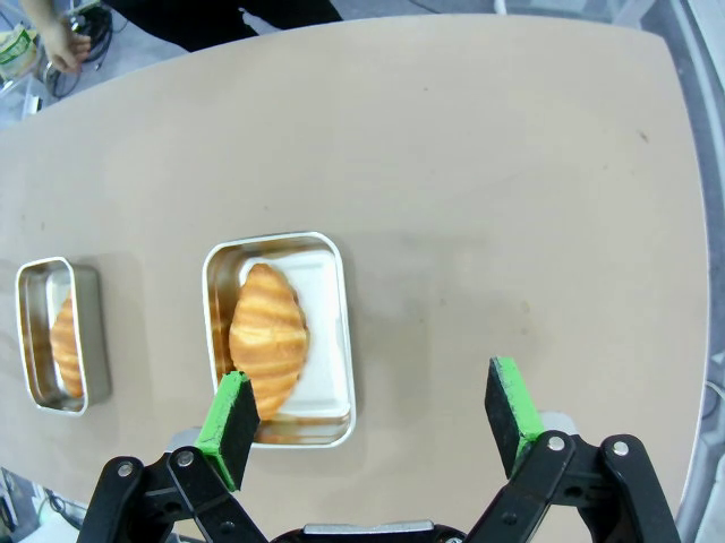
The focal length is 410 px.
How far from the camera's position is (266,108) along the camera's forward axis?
1.300 feet

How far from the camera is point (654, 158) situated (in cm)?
34.2

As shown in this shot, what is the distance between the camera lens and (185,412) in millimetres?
411

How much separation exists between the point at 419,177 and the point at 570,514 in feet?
1.282

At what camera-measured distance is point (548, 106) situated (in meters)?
0.358

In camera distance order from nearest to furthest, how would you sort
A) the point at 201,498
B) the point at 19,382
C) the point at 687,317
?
the point at 201,498 < the point at 687,317 < the point at 19,382

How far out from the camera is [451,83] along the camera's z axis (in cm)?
37.1

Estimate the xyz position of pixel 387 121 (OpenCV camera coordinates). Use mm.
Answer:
(24, -155, 380)

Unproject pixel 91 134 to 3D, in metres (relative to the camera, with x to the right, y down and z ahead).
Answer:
(-0.356, -0.192, 0.431)

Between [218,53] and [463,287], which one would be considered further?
[218,53]

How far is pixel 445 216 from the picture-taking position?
373 millimetres

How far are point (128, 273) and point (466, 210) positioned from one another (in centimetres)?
37.2

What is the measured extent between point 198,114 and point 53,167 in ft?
0.825

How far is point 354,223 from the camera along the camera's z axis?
1.260ft

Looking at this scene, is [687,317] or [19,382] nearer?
[687,317]

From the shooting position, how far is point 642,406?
34.4cm

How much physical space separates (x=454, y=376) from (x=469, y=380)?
0.049 feet

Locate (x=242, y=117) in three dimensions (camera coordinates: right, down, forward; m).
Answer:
(-0.127, -0.173, 0.400)

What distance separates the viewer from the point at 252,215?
0.398 m

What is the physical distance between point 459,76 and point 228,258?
0.946 feet

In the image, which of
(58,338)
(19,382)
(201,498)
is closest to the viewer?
(201,498)

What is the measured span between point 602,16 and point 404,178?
1059 millimetres
